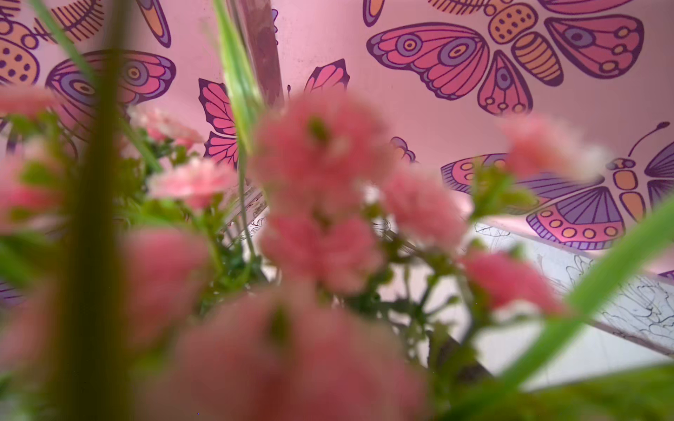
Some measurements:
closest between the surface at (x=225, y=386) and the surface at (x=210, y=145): the surface at (x=225, y=386)
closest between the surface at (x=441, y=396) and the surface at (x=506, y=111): the surface at (x=441, y=396)
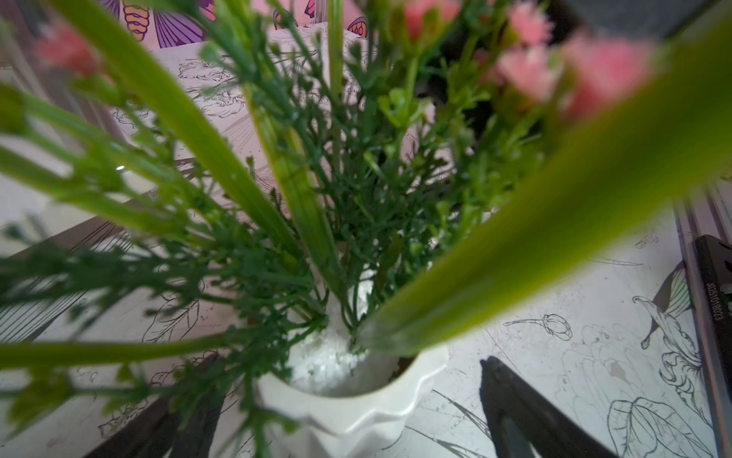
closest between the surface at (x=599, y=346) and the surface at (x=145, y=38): the surface at (x=599, y=346)
